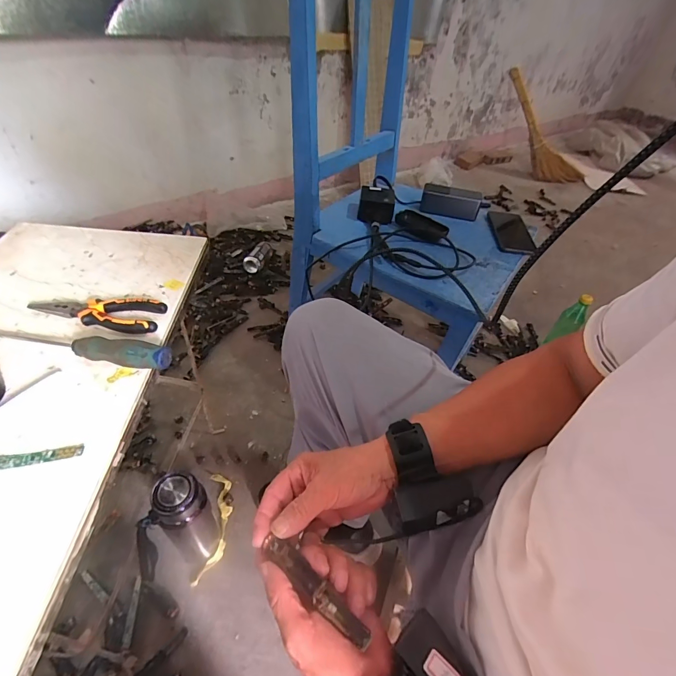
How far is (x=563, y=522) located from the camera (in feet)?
0.749

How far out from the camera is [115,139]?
1087 mm

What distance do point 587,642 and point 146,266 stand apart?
60.0 cm

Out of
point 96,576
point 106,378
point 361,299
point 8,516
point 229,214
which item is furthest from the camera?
point 229,214

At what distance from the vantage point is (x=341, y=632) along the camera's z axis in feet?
0.849

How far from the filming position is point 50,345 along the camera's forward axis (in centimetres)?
40.7

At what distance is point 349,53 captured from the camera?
3.350ft

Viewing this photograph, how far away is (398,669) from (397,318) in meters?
0.905

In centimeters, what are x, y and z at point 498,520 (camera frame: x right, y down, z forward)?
(12.6, 14.3, 28.4)

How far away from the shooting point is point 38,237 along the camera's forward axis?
55.4 centimetres

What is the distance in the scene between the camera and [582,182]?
151.2 centimetres

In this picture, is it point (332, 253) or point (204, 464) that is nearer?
point (332, 253)

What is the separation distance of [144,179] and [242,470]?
100.7 cm

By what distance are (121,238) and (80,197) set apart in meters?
0.747

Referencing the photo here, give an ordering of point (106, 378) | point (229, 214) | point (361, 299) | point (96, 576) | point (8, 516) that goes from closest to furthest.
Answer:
point (8, 516)
point (106, 378)
point (96, 576)
point (361, 299)
point (229, 214)

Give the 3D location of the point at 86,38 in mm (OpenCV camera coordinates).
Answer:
(-637, -760, 917)

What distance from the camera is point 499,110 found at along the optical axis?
1345 mm

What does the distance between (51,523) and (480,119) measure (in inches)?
63.83

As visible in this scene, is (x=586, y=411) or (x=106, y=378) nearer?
(x=586, y=411)

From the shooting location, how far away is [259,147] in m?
1.274

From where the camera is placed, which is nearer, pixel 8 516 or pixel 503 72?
pixel 8 516

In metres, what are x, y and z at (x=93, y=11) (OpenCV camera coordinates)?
(-0.606, -0.810, 0.896)

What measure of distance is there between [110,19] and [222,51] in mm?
287
